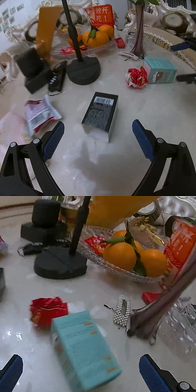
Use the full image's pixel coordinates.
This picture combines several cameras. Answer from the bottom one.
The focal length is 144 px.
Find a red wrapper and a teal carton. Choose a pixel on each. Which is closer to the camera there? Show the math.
Red wrapper: at (48, 311), depth ≈ 17.8 cm
Teal carton: at (85, 348), depth ≈ 14.5 cm
Comparison: 14.5 < 17.8
Answer: teal carton
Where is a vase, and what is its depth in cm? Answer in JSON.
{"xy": [168, 303], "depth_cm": 18.9}
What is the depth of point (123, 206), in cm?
40.4
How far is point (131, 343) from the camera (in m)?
0.226
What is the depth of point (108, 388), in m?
0.171
